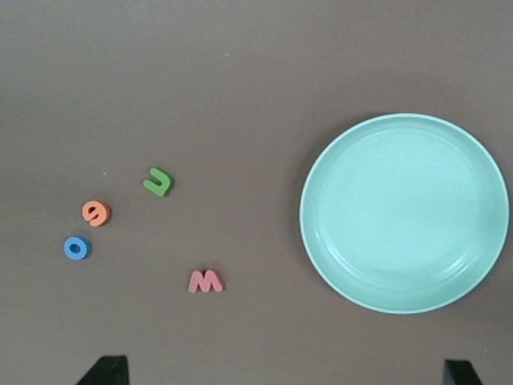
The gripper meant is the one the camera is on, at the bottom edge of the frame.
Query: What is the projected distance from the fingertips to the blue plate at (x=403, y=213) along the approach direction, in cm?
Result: about 36.3 centimeters
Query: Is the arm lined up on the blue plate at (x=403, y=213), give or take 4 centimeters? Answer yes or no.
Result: no
